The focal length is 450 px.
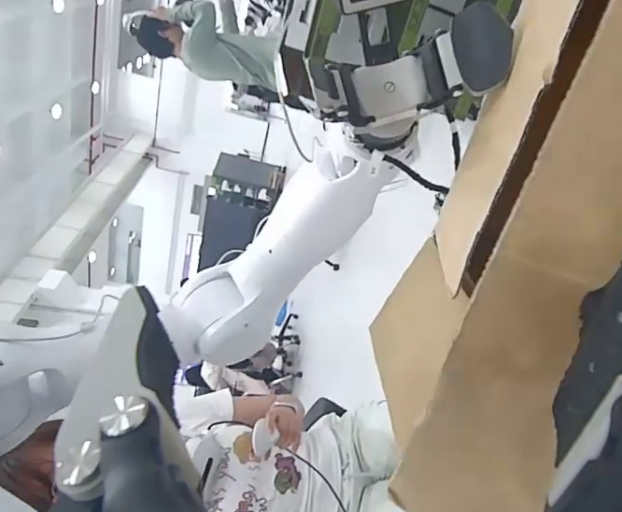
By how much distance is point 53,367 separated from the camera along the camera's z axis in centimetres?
50.2

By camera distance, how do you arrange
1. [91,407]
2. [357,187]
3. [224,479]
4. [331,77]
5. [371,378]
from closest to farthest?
1. [91,407]
2. [331,77]
3. [357,187]
4. [224,479]
5. [371,378]

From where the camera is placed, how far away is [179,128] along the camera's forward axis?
6704 mm

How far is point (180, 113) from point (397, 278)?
17.336ft

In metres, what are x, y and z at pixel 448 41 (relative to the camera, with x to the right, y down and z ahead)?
(0.096, -0.156, 0.310)

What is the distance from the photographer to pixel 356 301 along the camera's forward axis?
2968 mm

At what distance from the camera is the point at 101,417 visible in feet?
0.289

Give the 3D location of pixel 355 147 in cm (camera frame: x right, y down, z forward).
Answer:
(4.0, -10.8, 44.7)

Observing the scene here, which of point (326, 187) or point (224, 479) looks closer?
point (326, 187)

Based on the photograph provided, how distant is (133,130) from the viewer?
6993 mm

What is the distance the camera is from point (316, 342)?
149.36 inches

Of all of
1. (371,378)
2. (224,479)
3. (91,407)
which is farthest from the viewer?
(371,378)

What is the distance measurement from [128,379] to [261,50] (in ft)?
8.269

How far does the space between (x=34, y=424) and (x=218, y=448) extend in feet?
1.857

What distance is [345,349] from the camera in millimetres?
3021

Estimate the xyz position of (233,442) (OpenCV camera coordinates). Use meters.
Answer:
(-0.180, 0.417, 1.018)

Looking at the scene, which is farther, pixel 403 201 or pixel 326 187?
pixel 403 201

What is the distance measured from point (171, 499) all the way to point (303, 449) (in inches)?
42.34

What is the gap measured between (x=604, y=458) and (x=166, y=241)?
22.402 ft

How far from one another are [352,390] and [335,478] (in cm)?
180.6

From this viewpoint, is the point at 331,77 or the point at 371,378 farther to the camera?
the point at 371,378

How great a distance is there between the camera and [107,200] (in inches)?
256.24

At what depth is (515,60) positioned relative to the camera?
0.971 ft
